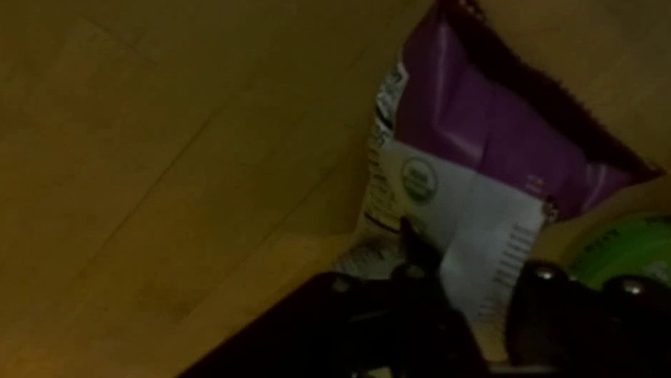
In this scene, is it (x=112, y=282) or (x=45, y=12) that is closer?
(x=45, y=12)

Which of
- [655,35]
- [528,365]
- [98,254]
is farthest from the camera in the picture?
[98,254]

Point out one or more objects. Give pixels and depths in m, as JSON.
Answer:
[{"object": "packet", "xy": [491, 128], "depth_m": 0.136}]

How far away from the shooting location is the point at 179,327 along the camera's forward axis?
0.764 ft

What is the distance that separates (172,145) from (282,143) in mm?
37

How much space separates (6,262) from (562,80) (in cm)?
21.4

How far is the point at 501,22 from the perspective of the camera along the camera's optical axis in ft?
0.534

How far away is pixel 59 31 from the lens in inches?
6.04

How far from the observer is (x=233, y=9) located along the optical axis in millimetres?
154

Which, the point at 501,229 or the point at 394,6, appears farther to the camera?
the point at 394,6

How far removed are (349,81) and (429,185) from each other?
51 mm

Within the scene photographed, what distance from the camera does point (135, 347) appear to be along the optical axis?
0.238 metres

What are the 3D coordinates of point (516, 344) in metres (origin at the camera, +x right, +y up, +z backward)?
(0.045, -0.039, -0.128)

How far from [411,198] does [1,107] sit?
0.129 meters

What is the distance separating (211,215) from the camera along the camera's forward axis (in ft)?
0.651

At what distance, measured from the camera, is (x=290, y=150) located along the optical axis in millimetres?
185

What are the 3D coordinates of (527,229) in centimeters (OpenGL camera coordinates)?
(4.9, -1.0, -13.1)

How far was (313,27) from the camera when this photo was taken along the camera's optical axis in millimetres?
160
